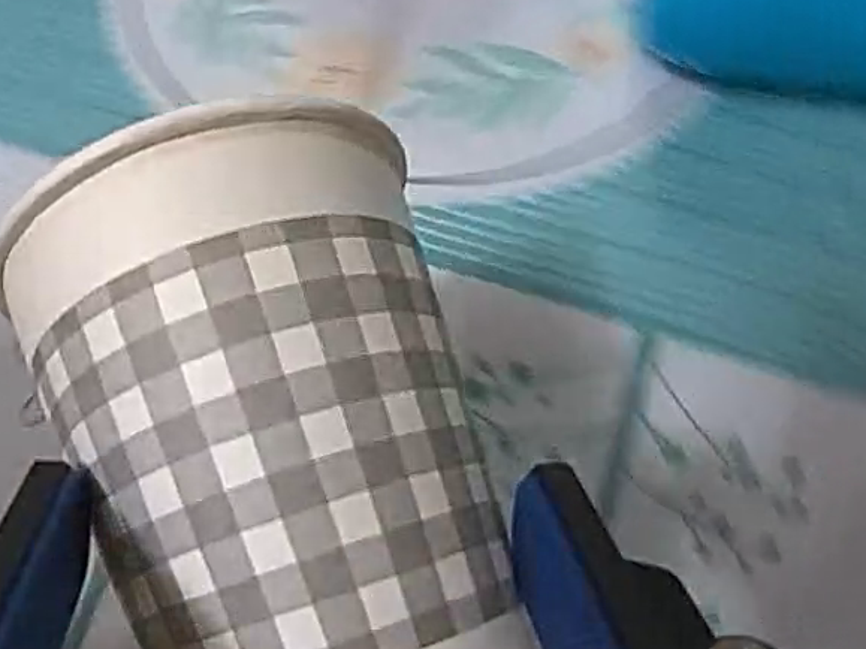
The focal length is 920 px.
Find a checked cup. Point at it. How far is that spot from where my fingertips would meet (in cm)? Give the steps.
Where the fingertips would meet: at (308, 493), depth ~ 12.9 cm
Checked cup: at (269, 440), depth ~ 10.4 cm
Forward = object depth - fingertip depth = 10.4 - 12.9 = -2.5 cm
Right of the fingertips ~ -0.5 cm
Down from the fingertips ~ -1.4 cm
Distance = sqrt(forward**2 + right**2 + down**2) = sqrt((-2.5)**2 + (-0.5)**2 + (-1.4)**2) = 2.9 cm
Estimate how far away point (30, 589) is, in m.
0.090
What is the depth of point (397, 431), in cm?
10.7
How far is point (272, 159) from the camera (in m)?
0.114
